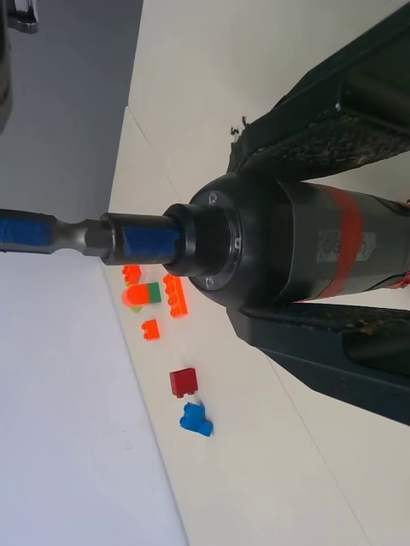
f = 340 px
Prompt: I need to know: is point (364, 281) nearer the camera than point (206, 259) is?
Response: No

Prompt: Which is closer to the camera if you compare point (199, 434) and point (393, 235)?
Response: point (393, 235)

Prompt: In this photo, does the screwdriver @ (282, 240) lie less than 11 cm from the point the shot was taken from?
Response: Yes

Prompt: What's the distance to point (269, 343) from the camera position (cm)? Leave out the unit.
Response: 7.2

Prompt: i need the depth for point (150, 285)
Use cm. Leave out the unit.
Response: 52.5

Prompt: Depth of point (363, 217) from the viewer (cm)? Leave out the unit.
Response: 8.8

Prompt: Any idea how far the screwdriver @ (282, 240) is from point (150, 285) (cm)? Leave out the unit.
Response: 46.5

